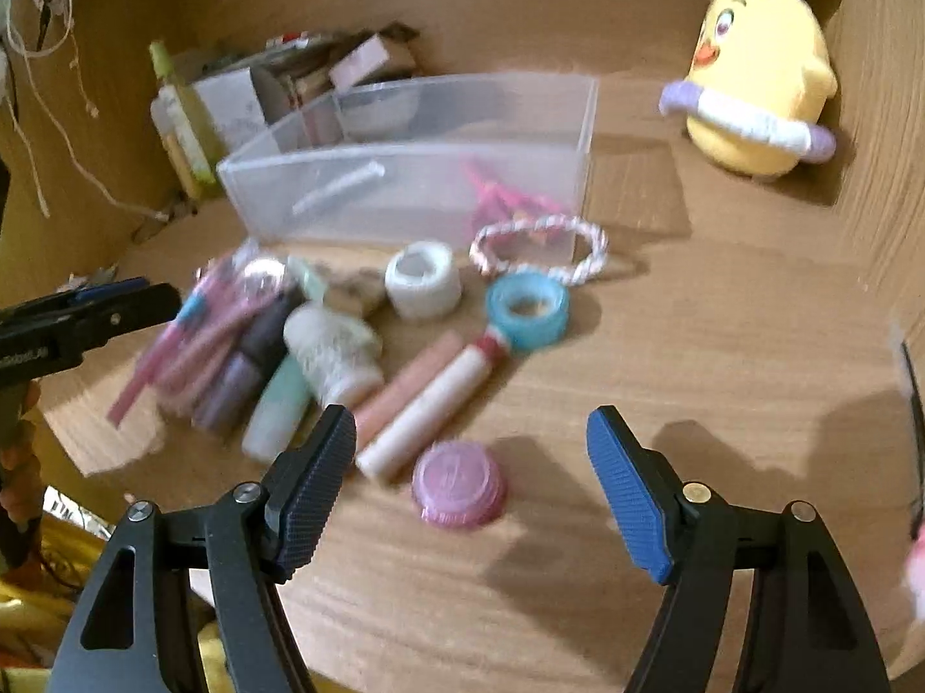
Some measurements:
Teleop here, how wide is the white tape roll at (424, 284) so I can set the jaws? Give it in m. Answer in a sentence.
In reality, the white tape roll at (424, 284) is 0.037 m wide.
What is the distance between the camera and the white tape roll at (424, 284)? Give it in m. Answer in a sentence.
The z-distance from the camera to the white tape roll at (424, 284) is 0.192 m.
